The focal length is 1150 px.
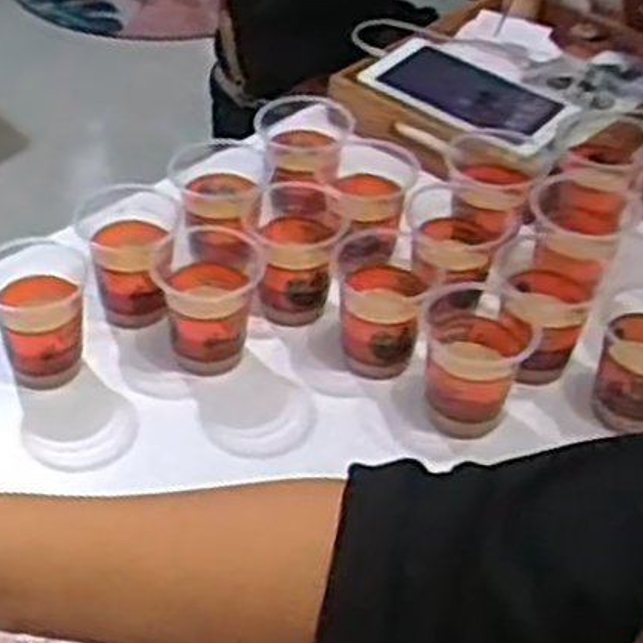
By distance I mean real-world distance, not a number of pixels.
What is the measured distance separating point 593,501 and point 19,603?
23.5 cm

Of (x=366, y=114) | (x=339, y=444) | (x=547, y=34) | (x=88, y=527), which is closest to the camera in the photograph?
(x=88, y=527)

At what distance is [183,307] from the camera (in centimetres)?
89.7

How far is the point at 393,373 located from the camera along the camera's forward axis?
96.4 centimetres

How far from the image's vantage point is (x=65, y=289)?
0.932 meters

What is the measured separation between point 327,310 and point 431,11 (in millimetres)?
790

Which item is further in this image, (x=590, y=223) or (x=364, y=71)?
(x=364, y=71)

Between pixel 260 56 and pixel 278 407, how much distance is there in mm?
865

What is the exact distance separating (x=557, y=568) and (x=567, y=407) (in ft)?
1.821

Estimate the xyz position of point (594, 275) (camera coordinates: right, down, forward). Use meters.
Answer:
(0.227, -0.038, 0.990)

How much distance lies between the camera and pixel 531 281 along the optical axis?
0.988 meters

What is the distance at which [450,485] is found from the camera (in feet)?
1.597

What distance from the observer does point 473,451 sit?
919mm

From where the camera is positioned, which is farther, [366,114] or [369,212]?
[366,114]

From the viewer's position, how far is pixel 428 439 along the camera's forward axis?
0.918 meters

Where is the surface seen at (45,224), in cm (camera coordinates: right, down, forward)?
(-58.4, -20.5, 241.1)

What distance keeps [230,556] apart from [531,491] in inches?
4.89

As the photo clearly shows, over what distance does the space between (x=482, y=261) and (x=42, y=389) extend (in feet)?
1.224

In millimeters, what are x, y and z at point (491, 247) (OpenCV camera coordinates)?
(139, -60, 969)

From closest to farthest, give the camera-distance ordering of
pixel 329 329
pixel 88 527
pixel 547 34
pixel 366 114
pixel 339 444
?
pixel 88 527 → pixel 339 444 → pixel 329 329 → pixel 366 114 → pixel 547 34

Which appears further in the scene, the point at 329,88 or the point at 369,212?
the point at 329,88

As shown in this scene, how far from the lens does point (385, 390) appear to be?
0.956 meters

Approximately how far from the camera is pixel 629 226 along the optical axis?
1.063 metres
